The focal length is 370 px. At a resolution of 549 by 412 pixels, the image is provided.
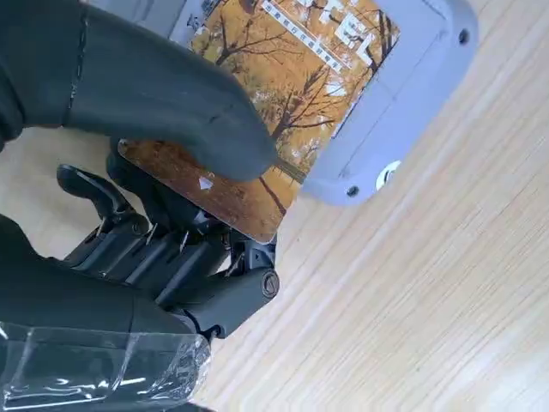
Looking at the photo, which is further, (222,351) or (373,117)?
(222,351)

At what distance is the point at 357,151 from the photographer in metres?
0.144

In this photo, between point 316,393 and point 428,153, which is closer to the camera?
point 428,153

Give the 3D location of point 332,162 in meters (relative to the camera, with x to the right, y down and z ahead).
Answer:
(0.022, -0.017, 0.145)

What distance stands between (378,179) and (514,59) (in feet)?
0.262

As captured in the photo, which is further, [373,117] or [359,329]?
[359,329]

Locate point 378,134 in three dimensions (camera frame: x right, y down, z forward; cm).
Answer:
(3.9, -2.7, 14.3)

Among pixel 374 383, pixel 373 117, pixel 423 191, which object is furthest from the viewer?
pixel 374 383

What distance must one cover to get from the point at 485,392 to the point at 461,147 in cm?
17.4

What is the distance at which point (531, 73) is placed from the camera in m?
0.167

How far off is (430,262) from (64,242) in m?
0.180

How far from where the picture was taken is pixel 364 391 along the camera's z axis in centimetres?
23.1

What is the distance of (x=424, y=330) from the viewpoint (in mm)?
218

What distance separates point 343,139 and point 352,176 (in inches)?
0.61

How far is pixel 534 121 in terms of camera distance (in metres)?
0.177

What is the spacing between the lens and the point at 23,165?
5.67 inches

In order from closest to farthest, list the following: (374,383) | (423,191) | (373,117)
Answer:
(373,117)
(423,191)
(374,383)

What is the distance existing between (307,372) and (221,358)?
0.172 ft

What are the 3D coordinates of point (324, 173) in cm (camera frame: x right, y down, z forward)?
(1.9, -1.2, 14.6)

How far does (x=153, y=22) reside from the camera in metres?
0.117

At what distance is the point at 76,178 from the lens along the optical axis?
13.4 centimetres

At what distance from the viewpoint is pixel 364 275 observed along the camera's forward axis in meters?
0.195
